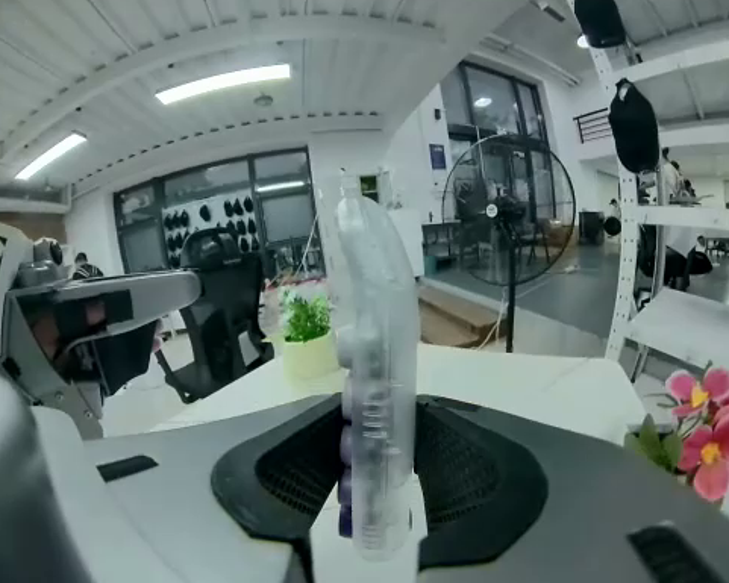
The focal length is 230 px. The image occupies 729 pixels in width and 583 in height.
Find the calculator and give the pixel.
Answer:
(378, 333)

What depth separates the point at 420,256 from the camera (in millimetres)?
3237

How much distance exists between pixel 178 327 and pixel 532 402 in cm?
413.4

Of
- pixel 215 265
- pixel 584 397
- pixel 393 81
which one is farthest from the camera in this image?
pixel 393 81

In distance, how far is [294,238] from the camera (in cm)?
347.8

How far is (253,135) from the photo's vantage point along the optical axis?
9.221 feet

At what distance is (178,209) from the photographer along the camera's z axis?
301.3cm

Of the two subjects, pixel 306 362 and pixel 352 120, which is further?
pixel 352 120

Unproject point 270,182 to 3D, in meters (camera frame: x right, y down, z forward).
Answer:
(-1.482, -1.679, 3.243)

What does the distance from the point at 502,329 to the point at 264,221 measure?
345.3cm

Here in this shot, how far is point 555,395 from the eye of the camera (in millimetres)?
259

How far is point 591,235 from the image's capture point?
3797 mm

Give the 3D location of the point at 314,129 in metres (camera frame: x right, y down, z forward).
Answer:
(-0.777, -2.389, 2.932)

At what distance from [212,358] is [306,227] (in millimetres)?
2890

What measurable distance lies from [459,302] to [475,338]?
2.116 feet

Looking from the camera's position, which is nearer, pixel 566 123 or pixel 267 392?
pixel 267 392

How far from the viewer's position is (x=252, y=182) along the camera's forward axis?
3187 mm

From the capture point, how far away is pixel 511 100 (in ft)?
12.568
